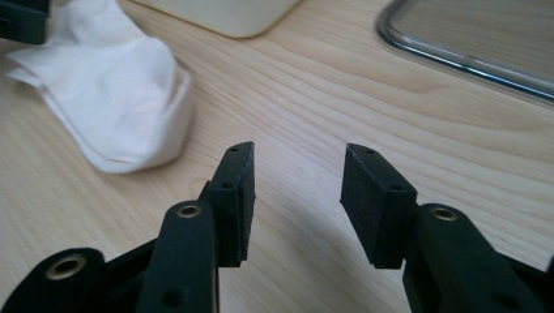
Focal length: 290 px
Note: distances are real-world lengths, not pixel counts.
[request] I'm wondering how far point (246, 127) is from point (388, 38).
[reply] 11.2 centimeters
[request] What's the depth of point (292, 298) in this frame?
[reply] 11.2 centimeters
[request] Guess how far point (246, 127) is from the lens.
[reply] 16.4 centimeters
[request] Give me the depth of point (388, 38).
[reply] 18.6 centimeters
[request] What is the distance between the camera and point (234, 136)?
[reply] 16.1 centimeters
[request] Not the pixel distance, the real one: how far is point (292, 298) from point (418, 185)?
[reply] 7.5 centimeters
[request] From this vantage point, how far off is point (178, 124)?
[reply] 15.8 centimeters
